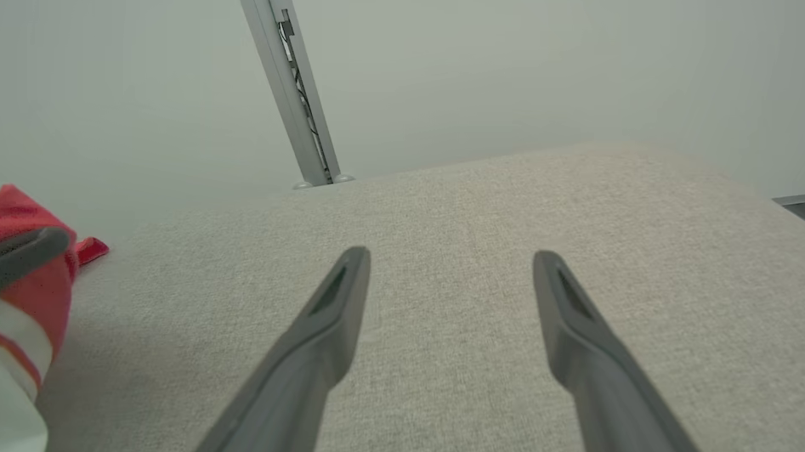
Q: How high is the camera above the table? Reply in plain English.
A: The camera is at 6.7 inches.
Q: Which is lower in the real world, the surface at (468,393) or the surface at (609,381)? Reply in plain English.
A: It's the surface at (468,393).
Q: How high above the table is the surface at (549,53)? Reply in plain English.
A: Its height is 1.0 inches.
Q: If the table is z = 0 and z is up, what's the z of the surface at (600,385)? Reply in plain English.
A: Its height is 4.3 inches.
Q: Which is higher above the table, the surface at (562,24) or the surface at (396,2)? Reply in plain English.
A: It's the surface at (396,2).
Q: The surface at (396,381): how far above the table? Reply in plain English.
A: It's 0.0 inches up.
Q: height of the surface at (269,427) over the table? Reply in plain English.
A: It's 4.5 inches up.
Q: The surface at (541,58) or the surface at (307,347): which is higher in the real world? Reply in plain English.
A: It's the surface at (307,347).
